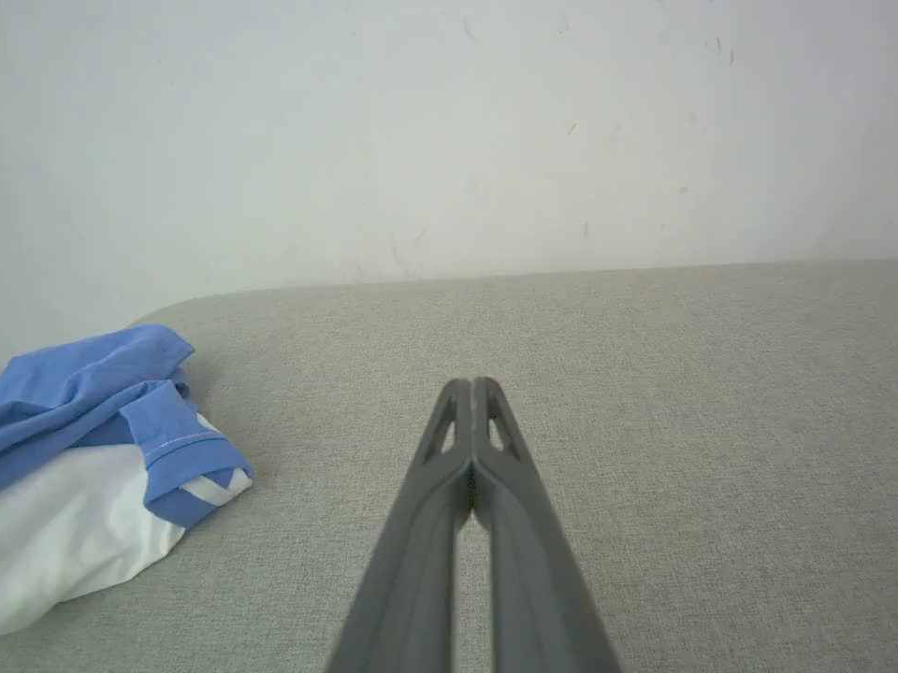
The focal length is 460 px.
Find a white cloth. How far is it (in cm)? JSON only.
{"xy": [64, 536], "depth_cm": 21.9}
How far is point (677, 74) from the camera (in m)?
0.525
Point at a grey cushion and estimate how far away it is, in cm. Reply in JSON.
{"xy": [803, 423], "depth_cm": 28.2}
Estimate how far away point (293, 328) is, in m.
0.422
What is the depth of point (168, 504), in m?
0.229
